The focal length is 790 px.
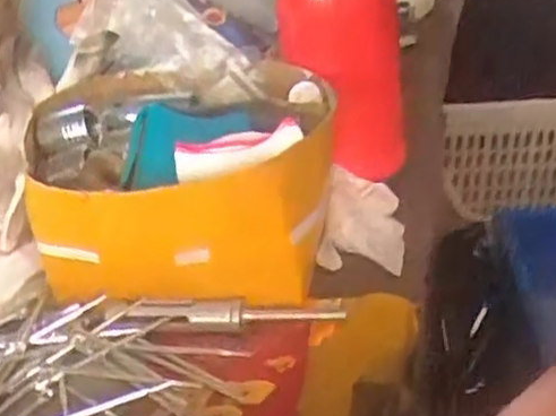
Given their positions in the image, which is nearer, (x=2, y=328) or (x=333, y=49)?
(x=2, y=328)

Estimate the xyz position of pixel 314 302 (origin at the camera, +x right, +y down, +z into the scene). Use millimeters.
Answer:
(21, 55, 459)

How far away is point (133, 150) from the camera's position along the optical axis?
0.488 metres

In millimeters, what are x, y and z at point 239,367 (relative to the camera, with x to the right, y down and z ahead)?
(-20, 85, 421)

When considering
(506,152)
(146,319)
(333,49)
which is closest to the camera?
(146,319)

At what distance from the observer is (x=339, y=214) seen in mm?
493

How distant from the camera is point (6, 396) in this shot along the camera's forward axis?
425 millimetres

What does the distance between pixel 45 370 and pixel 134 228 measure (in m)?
0.090

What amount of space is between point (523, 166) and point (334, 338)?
39.00 inches

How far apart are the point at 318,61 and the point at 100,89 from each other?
176mm

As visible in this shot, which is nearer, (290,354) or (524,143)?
(290,354)

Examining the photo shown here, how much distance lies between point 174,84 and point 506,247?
55.7cm

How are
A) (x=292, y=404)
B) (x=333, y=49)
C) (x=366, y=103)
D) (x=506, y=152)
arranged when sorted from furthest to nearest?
(x=506, y=152)
(x=366, y=103)
(x=333, y=49)
(x=292, y=404)

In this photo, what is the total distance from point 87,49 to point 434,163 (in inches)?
16.53

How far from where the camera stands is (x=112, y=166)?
1.498 ft

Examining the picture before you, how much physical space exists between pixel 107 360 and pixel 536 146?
42.06 inches

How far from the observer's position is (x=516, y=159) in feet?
4.386

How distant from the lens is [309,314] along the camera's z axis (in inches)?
17.43

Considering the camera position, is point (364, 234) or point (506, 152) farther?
point (506, 152)

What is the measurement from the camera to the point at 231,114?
18.46 inches

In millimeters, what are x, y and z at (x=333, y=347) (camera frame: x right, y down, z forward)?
(30, 77, 433)

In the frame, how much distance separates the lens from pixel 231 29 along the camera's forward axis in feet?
2.112

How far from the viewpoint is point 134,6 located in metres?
0.531
